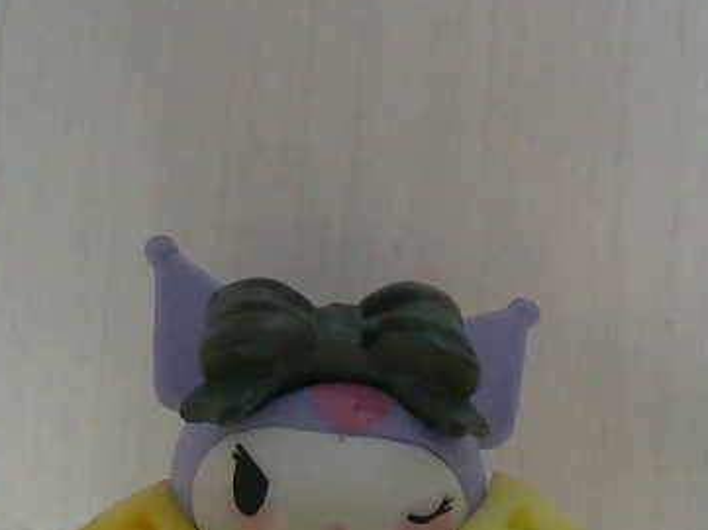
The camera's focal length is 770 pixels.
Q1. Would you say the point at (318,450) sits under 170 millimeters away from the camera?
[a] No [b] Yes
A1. [b] Yes

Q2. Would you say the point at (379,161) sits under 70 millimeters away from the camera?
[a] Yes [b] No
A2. [b] No

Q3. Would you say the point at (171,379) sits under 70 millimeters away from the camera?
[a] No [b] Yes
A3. [a] No

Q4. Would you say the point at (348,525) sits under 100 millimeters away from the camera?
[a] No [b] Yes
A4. [b] Yes

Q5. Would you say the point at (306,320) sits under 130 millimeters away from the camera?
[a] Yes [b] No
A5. [a] Yes

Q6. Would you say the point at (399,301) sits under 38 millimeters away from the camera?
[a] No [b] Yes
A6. [a] No

